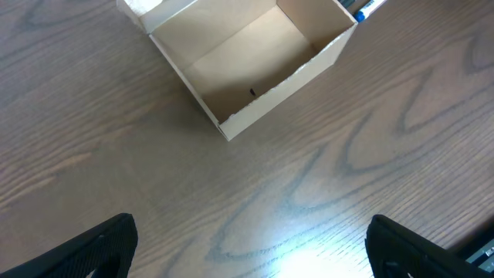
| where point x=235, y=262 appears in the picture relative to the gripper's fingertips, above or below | Below. |
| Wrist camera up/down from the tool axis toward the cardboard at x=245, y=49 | Up. |
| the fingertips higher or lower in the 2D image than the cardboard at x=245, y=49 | Lower. |
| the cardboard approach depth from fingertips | 330 millimetres. |
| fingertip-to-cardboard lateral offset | 5 millimetres to the left. |
